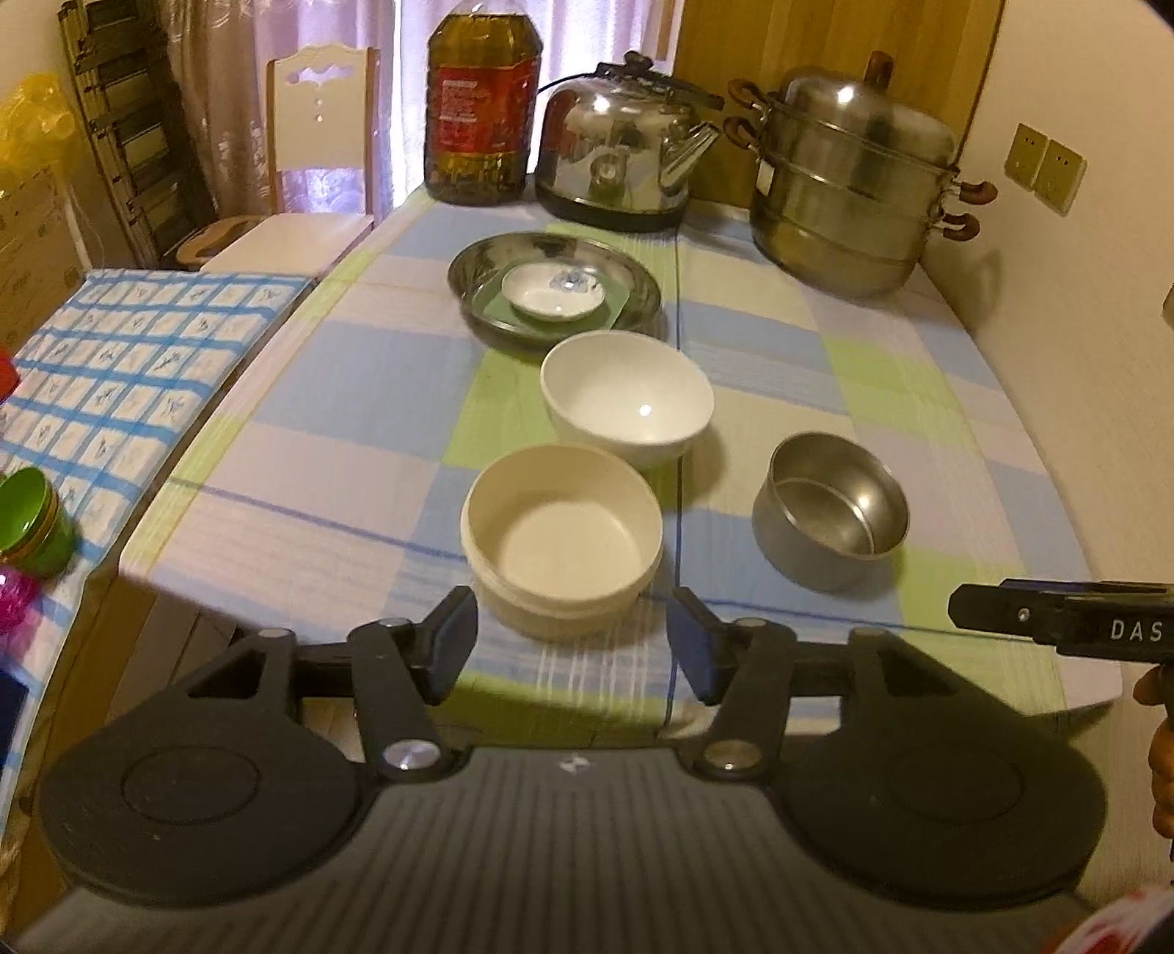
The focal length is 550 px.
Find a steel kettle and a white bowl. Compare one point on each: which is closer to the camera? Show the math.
Steel kettle: at (624, 147), depth ≈ 61.9 cm
White bowl: at (628, 408), depth ≈ 41.3 cm
Compare the depths: 41.3 < 61.9
Closer: white bowl
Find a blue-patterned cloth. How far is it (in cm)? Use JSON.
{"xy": [133, 360], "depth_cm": 82.6}
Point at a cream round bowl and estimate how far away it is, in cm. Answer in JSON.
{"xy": [562, 533], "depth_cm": 35.8}
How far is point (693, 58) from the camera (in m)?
0.642
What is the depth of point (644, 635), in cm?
32.0
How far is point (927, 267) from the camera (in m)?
0.780
